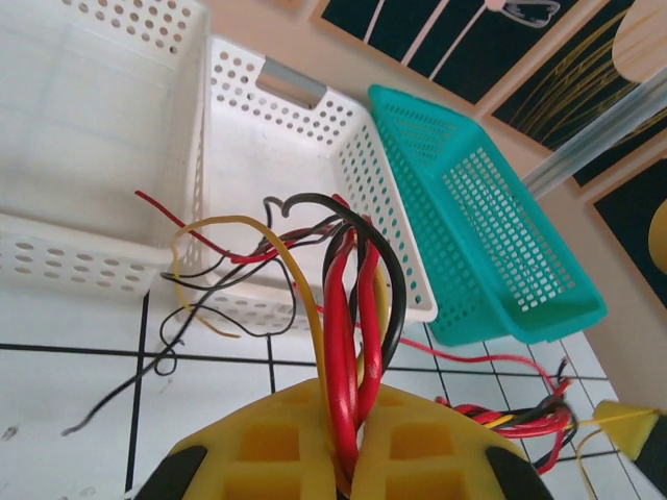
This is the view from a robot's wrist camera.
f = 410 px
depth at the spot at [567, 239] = 80.6 cm
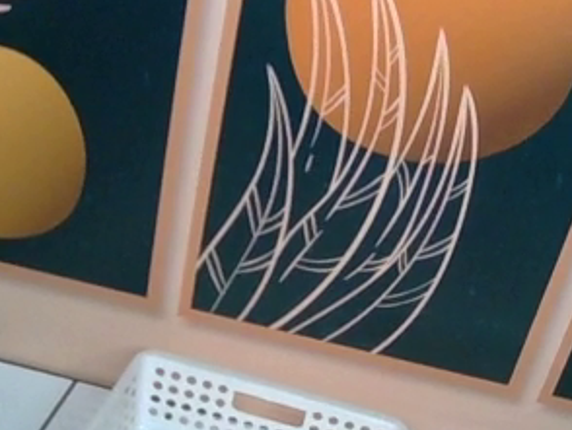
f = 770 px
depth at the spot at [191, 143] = 65.9 cm
